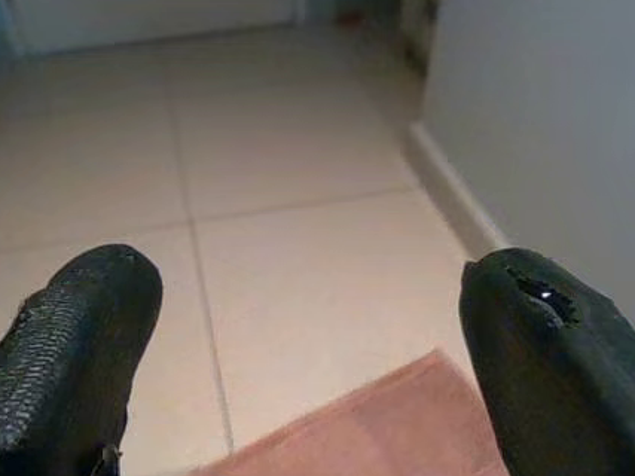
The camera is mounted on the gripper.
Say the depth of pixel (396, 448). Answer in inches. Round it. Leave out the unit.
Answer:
36
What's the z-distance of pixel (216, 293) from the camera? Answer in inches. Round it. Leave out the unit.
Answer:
43
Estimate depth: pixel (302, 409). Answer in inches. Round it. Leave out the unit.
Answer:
37
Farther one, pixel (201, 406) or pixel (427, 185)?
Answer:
pixel (427, 185)
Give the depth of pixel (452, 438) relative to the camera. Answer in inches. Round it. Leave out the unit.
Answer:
36
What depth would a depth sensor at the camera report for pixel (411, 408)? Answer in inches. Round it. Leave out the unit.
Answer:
38
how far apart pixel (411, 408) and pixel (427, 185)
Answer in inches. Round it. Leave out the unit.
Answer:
20
